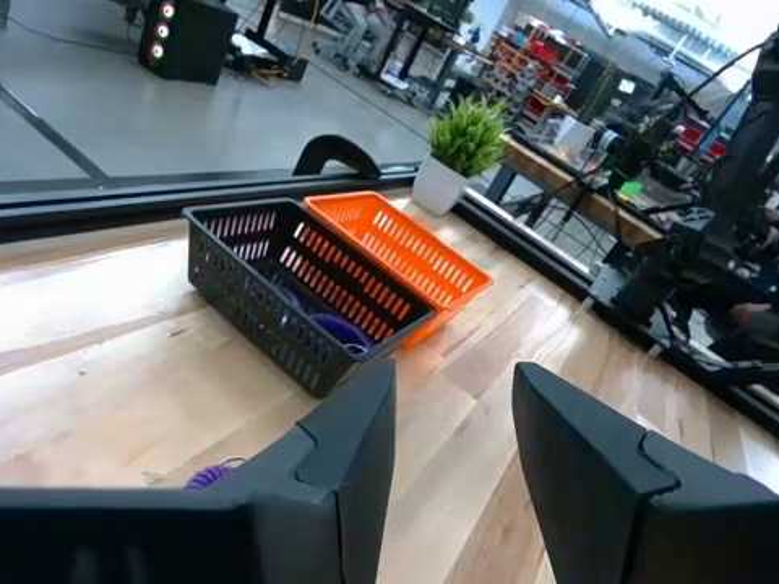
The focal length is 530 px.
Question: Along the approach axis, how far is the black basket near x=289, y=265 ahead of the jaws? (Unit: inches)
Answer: 13 in

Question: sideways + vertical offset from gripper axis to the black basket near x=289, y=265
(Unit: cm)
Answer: 12 cm to the left / 7 cm down

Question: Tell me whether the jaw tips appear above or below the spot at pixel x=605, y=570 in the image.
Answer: above

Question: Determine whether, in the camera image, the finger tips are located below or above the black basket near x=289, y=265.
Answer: below

